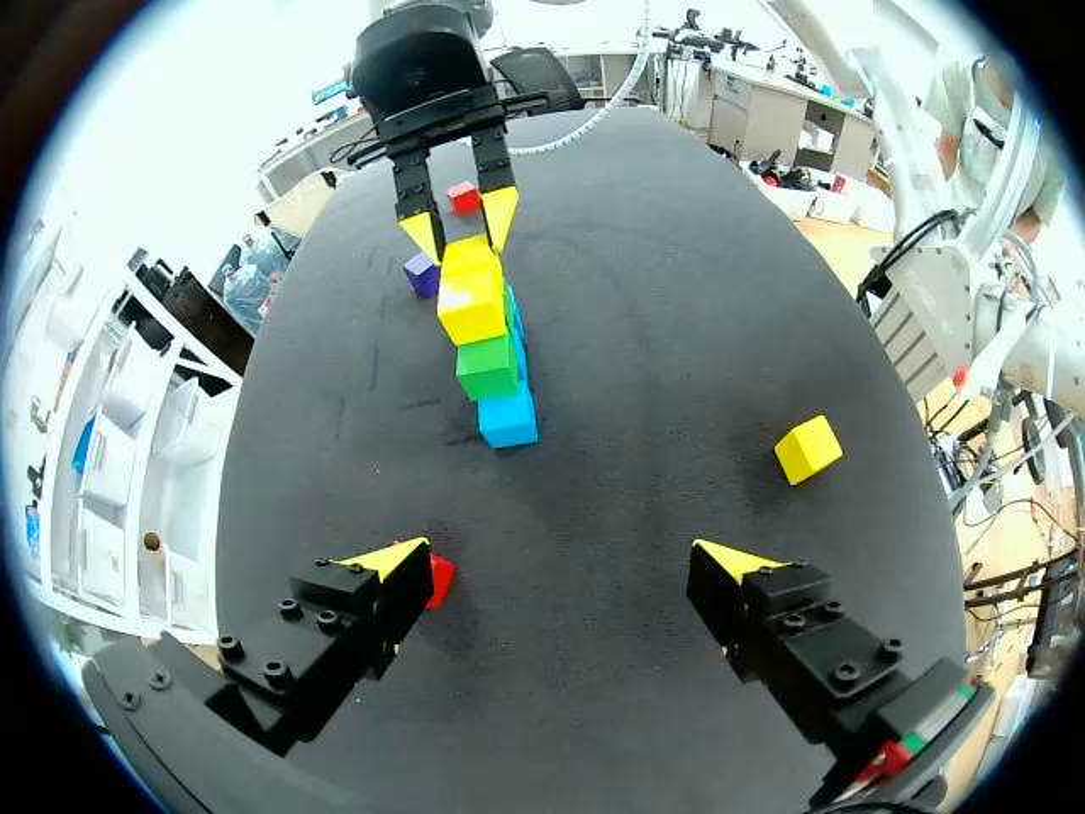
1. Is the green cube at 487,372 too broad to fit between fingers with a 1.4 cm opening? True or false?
True.
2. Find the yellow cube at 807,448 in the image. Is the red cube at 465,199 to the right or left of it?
Left.
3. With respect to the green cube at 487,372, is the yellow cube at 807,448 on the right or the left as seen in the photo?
Right.
